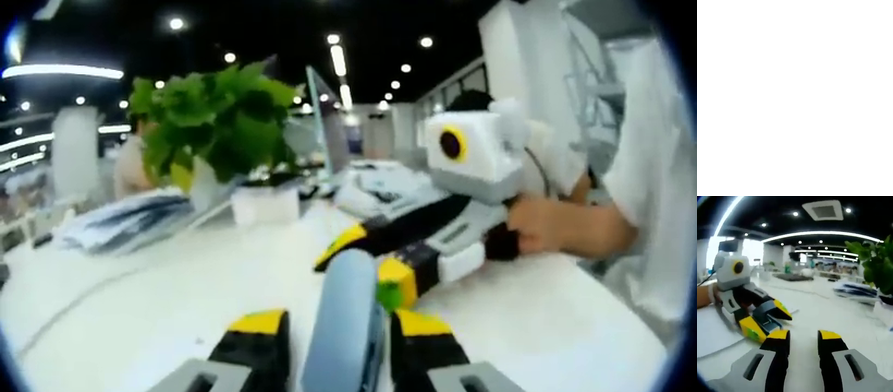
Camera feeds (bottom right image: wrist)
<question>How do the surface at (x=762, y=281) and the surface at (x=852, y=274) compare, which is closer to the camera?</question>
<answer>surface at (x=762, y=281)</answer>
<question>Of the surface at (x=772, y=335) and the surface at (x=846, y=284), which lies nearer to the camera?</question>
<answer>surface at (x=772, y=335)</answer>
<question>From this vantage point, how far off is the surface at (x=833, y=232) (mm)? Number only.</question>
<answer>2690</answer>
<question>Would the surface at (x=804, y=276) be farther from the viewpoint than the surface at (x=786, y=296)?</question>
<answer>Yes.</answer>
<question>How far off is the surface at (x=772, y=335) from the surface at (x=846, y=284) (mm)? Number only.</question>
<answer>457</answer>
<question>Work out how far the surface at (x=762, y=281) is from the surface at (x=804, y=276). Use mm. Number only.</question>
<answer>324</answer>
<question>Kindly provide the distance between the surface at (x=852, y=274) and the surface at (x=833, y=232). Use mm. Number only.</question>
<answer>1956</answer>
